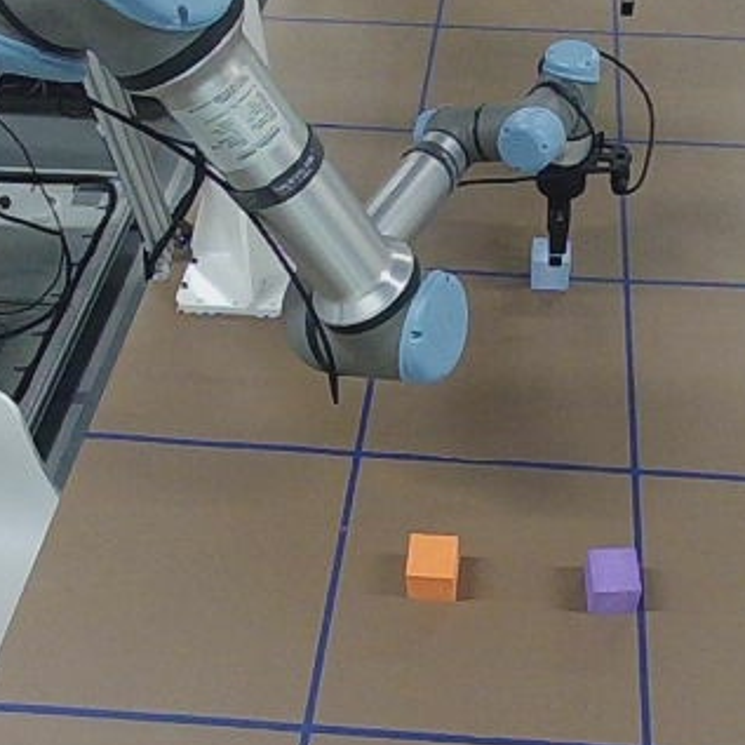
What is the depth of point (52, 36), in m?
0.633
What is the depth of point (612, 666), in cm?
106.3
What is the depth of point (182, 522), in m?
1.183
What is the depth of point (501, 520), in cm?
118.3
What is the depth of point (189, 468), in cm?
123.1
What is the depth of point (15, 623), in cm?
110.2
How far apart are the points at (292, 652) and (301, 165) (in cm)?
59.0
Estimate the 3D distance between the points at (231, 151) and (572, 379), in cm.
72.5
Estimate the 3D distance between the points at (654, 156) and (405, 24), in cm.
69.7
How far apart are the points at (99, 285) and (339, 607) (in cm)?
186.9
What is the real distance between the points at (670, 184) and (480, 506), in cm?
80.7
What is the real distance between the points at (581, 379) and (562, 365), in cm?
4.1
